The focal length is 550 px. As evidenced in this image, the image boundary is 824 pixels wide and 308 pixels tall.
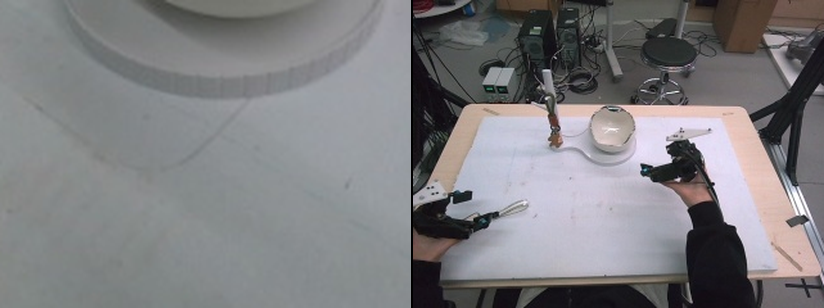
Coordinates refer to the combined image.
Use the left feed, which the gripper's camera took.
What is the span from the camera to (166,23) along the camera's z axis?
24.7 centimetres

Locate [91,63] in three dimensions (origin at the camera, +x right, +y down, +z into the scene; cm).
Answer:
(-5.4, -4.3, 25.2)

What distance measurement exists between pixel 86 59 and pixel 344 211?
133 millimetres

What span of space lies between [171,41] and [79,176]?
0.239 ft

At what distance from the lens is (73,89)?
0.244 metres

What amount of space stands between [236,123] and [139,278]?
77mm

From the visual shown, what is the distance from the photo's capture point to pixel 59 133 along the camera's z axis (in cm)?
23.1

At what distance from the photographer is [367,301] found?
19.8 centimetres

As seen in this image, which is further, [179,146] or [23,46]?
[23,46]

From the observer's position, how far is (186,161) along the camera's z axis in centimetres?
22.5

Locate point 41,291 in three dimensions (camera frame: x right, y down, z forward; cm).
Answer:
(-6.0, 5.0, 19.7)

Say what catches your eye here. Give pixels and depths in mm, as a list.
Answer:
- white keyhole-shaped base plate (224, 43): 241 mm

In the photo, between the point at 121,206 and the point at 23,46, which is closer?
the point at 121,206

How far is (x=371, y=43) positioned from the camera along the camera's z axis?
25.9 cm

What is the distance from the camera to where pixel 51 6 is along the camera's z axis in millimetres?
271

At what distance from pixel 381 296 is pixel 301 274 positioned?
1.08 inches

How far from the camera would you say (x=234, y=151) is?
0.748 ft

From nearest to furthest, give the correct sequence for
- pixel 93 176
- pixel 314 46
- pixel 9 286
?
1. pixel 9 286
2. pixel 93 176
3. pixel 314 46
